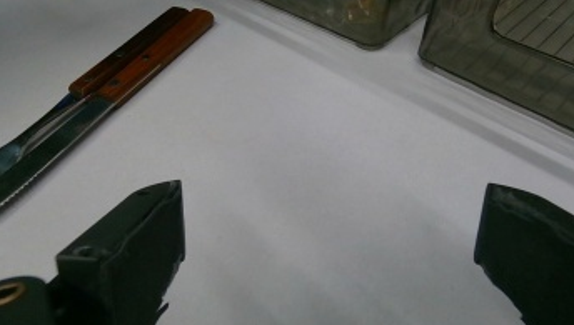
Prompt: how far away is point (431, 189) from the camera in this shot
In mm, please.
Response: 157 mm.

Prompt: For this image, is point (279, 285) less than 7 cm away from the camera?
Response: Nope.

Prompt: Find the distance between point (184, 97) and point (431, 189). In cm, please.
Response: 14.1 cm.

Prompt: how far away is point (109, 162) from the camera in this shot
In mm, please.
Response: 179 mm.

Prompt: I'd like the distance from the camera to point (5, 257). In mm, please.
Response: 148 mm.

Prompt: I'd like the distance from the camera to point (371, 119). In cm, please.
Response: 18.8 cm.

